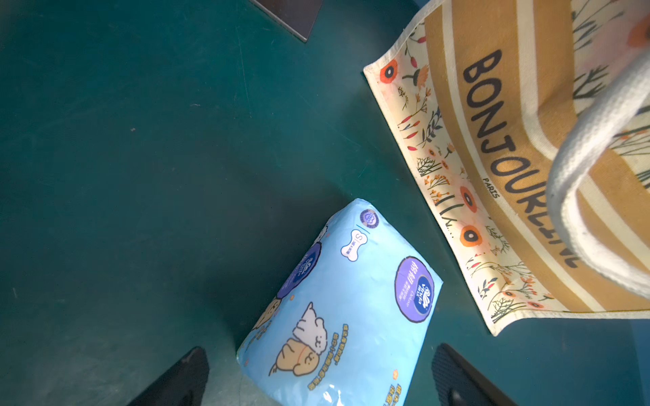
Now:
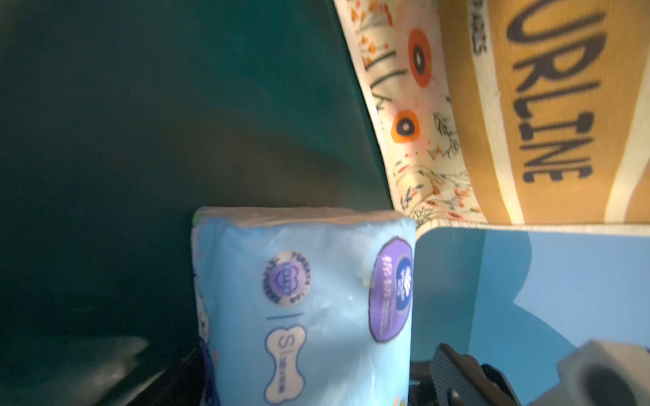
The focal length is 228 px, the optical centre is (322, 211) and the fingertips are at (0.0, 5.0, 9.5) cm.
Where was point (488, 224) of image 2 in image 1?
[571, 313]
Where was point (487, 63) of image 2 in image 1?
[502, 201]
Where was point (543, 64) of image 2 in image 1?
[532, 200]
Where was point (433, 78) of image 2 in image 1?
[478, 208]
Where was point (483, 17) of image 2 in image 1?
[493, 181]
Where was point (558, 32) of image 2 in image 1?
[531, 188]
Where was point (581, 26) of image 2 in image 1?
[542, 186]
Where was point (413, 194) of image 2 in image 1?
[490, 285]
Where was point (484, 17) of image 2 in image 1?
[493, 180]
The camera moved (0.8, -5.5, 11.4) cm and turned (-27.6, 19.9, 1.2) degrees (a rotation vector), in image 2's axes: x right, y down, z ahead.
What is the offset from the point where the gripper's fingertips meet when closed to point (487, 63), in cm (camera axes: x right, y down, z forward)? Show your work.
Same point in image 1: (502, 201)
Lens distortion: small
Without the rotation = (502, 201) rotated by (27.6, -19.9, -1.2) degrees = (411, 89)
Shift in x = 411 − 487 = -76 px
Pixels from centre = 411 − 322 = 89 px
Depth = (focal length × move right − pixels from centre × move ahead) / shift = (228 × 0.8 − 89 × 11.4) / (-76) = (182.4 − 1014.6) / (-76) = -832.2 / (-76) = 11.0 cm
Right of the camera ≈ 8.0 cm
Down from the camera ≈ -6.8 cm
From the fingertips = (right, down, depth) − fingertips = (8.0, -6.8, 11.0) − (0.0, 5.0, 9.5) = (8.0, -11.8, 1.5) cm
Between the fingers? no
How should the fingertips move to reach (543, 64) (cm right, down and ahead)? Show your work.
Same point in image 1: (532, 200)
Lens distortion: small
Without the rotation = (532, 200) rotated by (27.6, -19.9, -1.2) degrees = (433, 90)
Shift in x = 433 − 543 = -110 px
Pixels from centre = 433 − 322 = 111 px
Depth = (focal length × move right − pixels from centre × move ahead) / shift = (228 × 0.8 − 111 × 11.4) / (-110) = (182.4 − 1265.4) / (-110) = -1083 / (-110) = 9.8 cm
Right of the camera ≈ 9.6 cm
Down from the camera ≈ -5.9 cm
From the fingertips = (right, down, depth) − fingertips = (9.6, -5.9, 9.8) − (0.0, 5.0, 9.5) = (9.6, -10.9, 0.3) cm
Between the fingers? no
